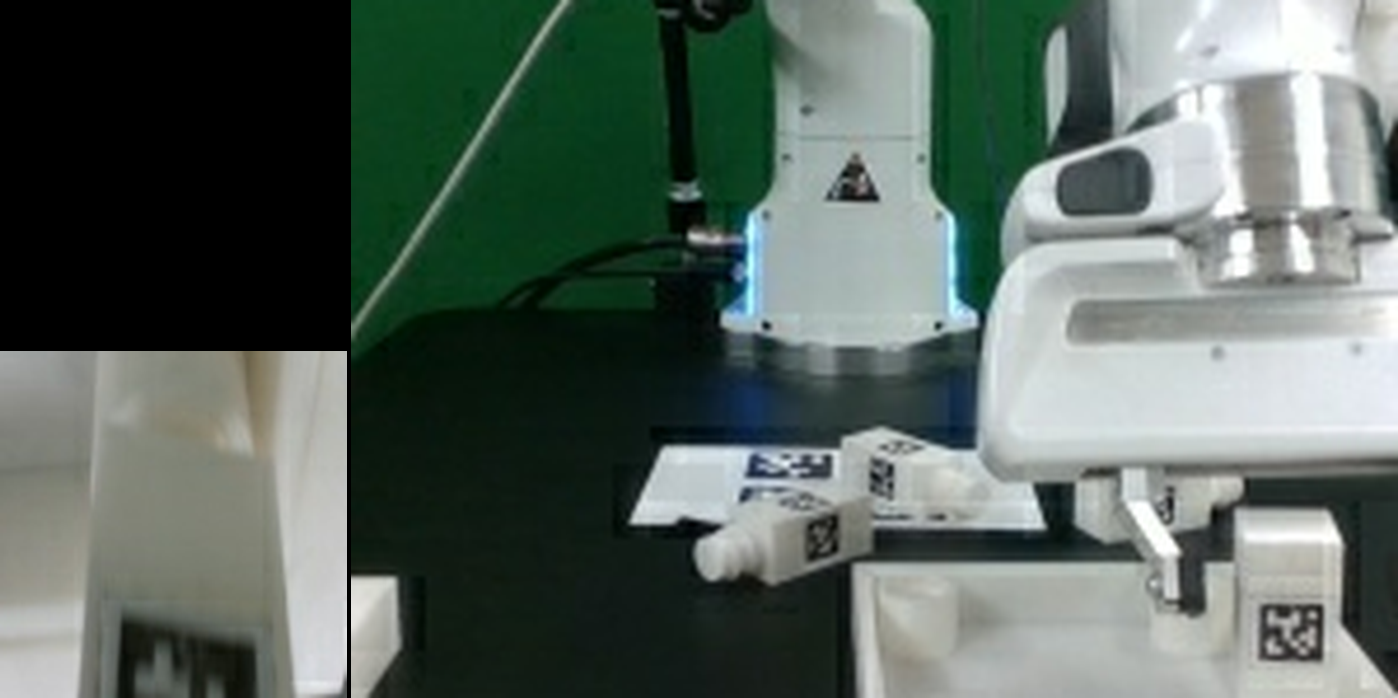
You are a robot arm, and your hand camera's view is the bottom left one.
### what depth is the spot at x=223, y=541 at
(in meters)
0.090 m.

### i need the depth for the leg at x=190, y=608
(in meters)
0.084 m.

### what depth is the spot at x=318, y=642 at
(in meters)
0.135 m.

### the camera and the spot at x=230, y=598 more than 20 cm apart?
No.

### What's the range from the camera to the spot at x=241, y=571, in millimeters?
88 mm.

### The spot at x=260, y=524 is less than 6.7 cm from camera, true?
No.

